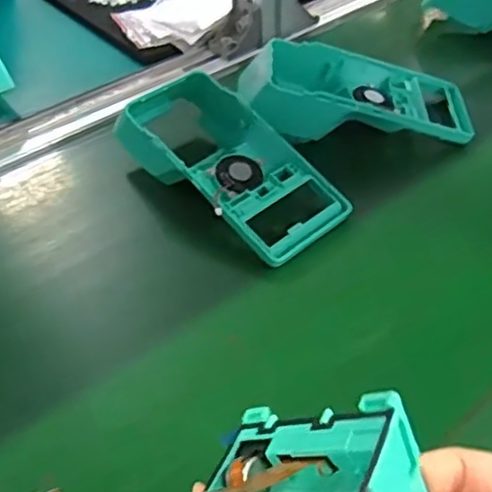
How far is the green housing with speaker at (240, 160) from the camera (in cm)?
46.7
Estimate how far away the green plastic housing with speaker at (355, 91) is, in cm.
52.5
